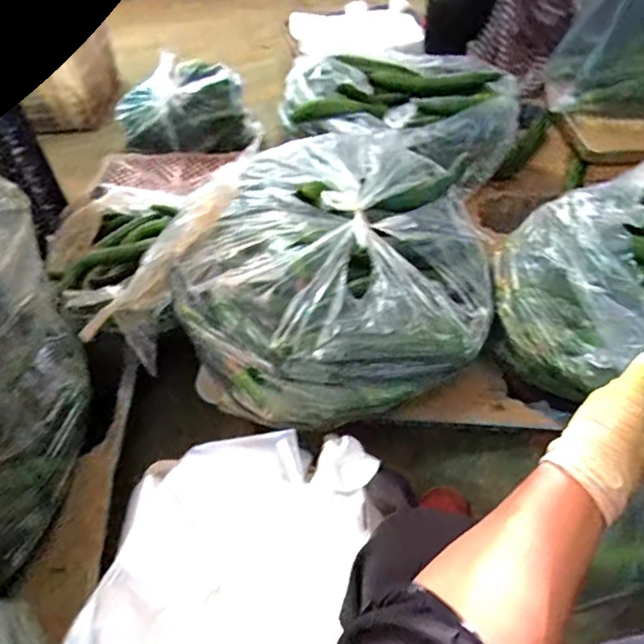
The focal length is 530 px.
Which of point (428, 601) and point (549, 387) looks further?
point (549, 387)

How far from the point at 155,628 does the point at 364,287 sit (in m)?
0.483

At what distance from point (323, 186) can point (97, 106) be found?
52.68 inches

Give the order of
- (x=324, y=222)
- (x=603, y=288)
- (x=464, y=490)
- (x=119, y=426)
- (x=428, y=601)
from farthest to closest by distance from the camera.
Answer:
(x=464, y=490), (x=119, y=426), (x=324, y=222), (x=603, y=288), (x=428, y=601)

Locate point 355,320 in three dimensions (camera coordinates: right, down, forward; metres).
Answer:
(0.041, -0.002, 0.652)

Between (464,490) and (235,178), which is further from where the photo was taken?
(464,490)

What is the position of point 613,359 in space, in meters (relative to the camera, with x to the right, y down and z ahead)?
(0.380, 0.048, 0.692)

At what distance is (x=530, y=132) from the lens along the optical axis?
138.4 cm

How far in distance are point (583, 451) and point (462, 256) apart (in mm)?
442

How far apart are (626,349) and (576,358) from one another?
63mm

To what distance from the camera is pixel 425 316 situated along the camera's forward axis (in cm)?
67.4

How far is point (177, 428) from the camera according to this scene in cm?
86.0

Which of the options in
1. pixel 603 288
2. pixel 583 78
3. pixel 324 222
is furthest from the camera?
pixel 583 78

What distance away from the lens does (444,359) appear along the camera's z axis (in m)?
0.686

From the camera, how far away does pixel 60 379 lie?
0.782 m

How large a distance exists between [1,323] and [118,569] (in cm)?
32.4

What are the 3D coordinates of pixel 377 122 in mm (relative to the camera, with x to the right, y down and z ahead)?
(108, -388, 1033)

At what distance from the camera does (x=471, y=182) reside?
1.111 meters

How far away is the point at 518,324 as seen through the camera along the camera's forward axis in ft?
2.507

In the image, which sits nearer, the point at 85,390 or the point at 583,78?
the point at 85,390

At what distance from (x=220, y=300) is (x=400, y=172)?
355 millimetres

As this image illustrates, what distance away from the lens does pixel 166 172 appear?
1.298m

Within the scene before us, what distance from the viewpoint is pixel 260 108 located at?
190.0cm
